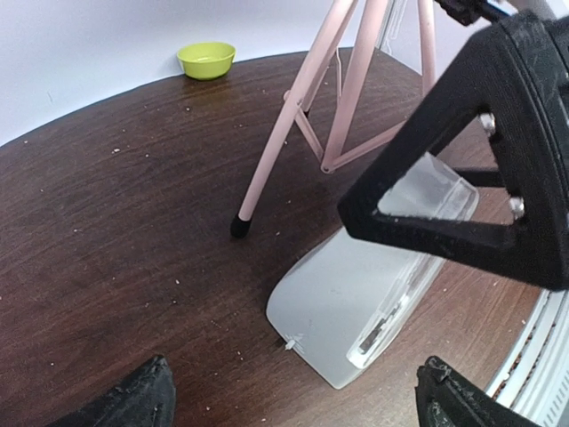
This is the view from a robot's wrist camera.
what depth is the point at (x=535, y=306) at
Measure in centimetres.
31.6

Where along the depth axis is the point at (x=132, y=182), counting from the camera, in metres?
0.347

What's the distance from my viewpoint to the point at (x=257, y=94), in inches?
19.7

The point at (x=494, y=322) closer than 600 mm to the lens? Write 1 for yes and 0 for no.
1

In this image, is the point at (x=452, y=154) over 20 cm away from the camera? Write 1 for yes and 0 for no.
1

